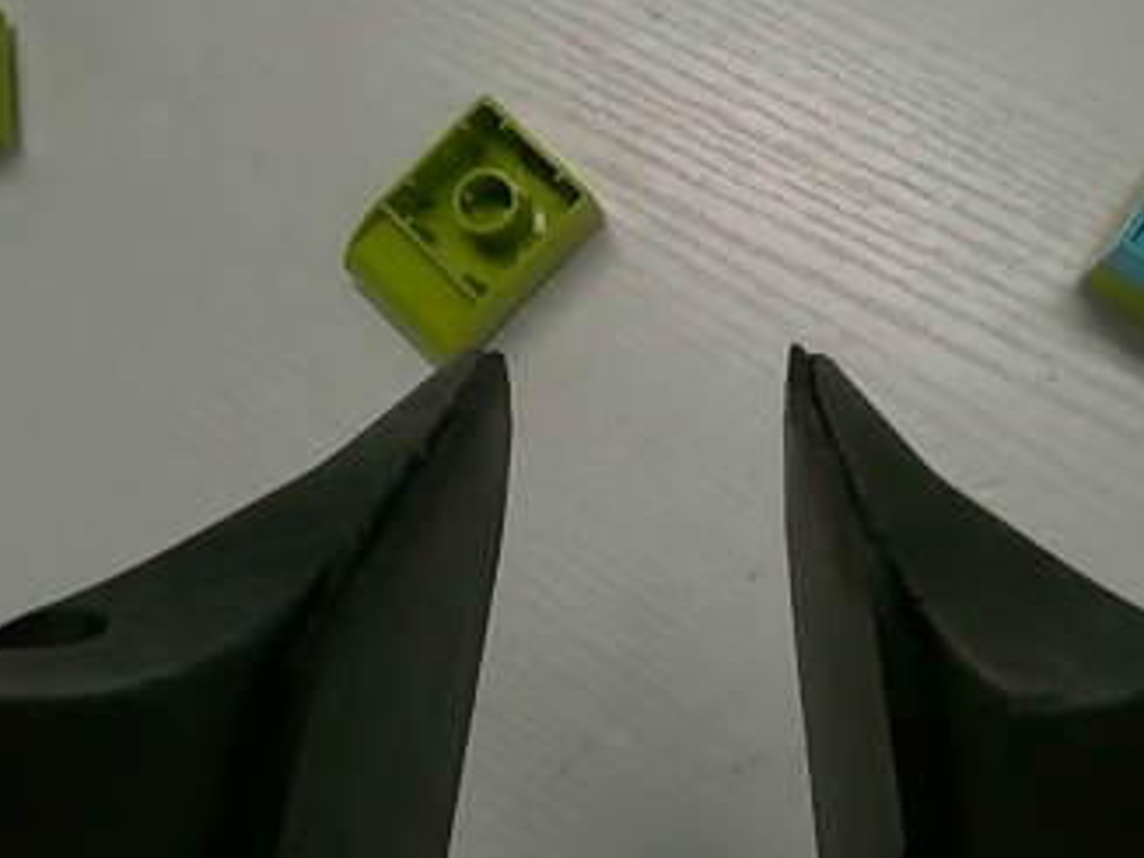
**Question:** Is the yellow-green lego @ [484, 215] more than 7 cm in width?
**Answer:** No

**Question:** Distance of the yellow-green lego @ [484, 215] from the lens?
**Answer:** 11 in

